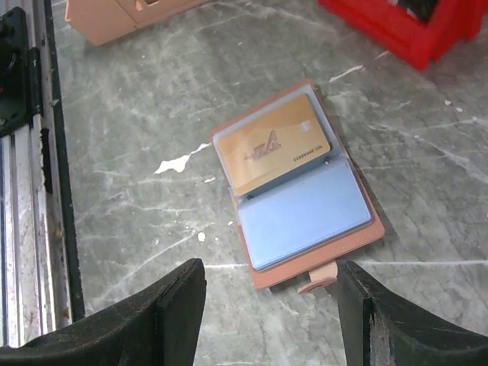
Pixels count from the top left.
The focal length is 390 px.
Shifting the gripper to the camera's right: is that moving closer to the small white scrap at (173, 166)?
no

Which side of the small white scrap at (173, 166) is the inner side, facing the gold card at (274, 143), in the image, left or right?
right

